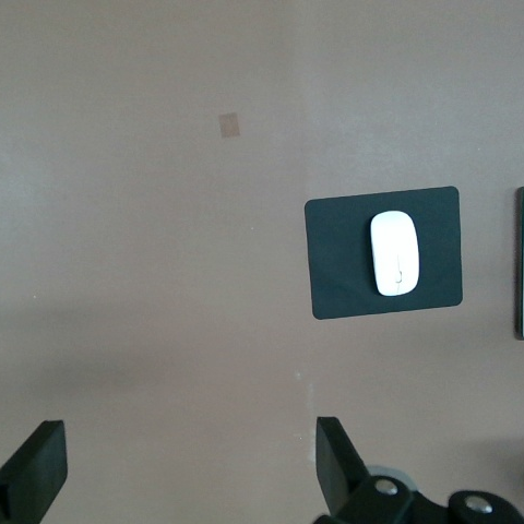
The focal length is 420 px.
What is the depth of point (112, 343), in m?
0.579
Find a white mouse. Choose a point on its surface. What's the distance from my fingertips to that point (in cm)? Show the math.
Where the fingertips would meet: at (193, 426), depth ≈ 16.4 cm
White mouse: at (394, 237), depth ≈ 54.8 cm
Forward = object depth − fingertip depth = 54.8 − 16.4 = 38.4 cm
Right of the fingertips ≈ 23.8 cm
Down from the fingertips ≈ -10.0 cm
Total distance = √(forward² + right² + down²) = √(38.4² + 23.8² + (-10.0)²) = 46.3 cm
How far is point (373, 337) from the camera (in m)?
0.582
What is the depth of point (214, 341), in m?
0.580
